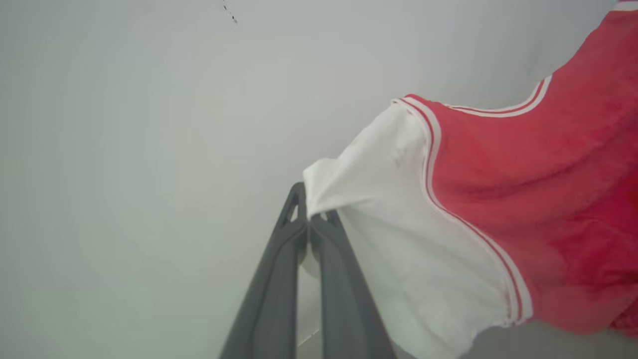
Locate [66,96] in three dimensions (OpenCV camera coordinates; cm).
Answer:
(-32.5, -9.8, 30.3)

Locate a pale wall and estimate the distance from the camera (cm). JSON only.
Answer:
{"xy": [150, 124], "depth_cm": 35.2}

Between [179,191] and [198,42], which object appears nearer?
[198,42]

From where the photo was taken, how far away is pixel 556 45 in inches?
20.30

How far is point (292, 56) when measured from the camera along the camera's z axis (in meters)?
0.38

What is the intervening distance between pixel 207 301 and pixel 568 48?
985 mm

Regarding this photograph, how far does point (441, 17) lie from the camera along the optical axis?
0.42m

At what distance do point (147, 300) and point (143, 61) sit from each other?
1.387 feet

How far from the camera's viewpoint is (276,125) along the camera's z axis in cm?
40.4

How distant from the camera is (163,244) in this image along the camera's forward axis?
420 mm

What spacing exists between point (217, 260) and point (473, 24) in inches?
25.76

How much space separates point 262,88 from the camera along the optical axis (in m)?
0.38

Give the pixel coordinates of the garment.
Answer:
(389, 199)

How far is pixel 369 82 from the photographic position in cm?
42.2

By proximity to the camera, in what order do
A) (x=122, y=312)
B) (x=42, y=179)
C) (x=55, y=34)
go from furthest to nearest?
(x=122, y=312)
(x=42, y=179)
(x=55, y=34)

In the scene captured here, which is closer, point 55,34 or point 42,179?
point 55,34

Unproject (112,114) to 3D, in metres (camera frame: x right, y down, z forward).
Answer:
(-0.279, -0.079, 0.327)

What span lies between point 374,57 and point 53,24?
440mm

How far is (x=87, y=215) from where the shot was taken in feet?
1.21
